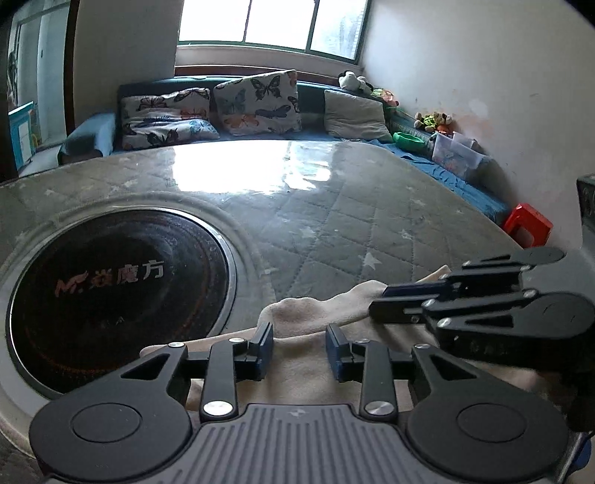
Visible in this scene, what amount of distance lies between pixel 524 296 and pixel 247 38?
305.3 cm

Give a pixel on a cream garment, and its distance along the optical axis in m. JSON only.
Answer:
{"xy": [316, 317], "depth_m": 0.176}

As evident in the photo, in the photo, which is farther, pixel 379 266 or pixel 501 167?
pixel 501 167

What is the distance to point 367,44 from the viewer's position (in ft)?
7.82

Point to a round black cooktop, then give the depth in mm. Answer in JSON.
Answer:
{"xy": [112, 294], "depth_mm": 186}

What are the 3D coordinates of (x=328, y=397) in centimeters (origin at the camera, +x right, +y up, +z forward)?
(1.8, -7.4, 13.7)

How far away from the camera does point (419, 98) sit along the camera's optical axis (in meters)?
2.10

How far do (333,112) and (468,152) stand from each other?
113.8cm

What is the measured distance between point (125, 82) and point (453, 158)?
2.50 meters

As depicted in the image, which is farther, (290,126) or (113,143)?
(290,126)

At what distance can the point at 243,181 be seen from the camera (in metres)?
0.36

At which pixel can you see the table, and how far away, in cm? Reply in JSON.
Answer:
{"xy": [335, 208], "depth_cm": 34.2}

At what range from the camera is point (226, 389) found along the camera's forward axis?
72 mm

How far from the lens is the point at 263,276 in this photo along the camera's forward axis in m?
0.23

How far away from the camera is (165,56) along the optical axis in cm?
136.1

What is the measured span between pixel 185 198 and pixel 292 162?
0.21m

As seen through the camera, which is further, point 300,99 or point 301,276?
point 300,99

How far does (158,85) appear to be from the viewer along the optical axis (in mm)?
1405

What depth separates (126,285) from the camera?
7.75 inches

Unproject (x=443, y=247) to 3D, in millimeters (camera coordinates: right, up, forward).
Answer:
(193, 21, 317)

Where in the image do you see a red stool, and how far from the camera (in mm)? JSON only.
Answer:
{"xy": [528, 223], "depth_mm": 1216}
